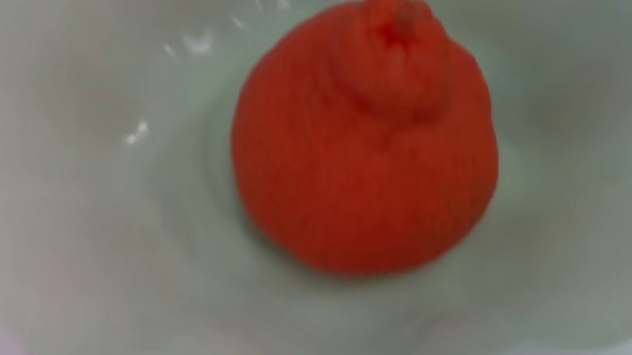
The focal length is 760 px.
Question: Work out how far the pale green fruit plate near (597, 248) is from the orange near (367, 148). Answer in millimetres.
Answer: Straight line: 77 millimetres.

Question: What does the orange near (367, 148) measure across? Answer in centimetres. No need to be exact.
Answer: About 8 centimetres across.

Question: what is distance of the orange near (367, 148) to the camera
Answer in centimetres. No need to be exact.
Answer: Its depth is about 21 centimetres.

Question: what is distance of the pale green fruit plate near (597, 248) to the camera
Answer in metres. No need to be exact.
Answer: I'd say 0.23 metres.

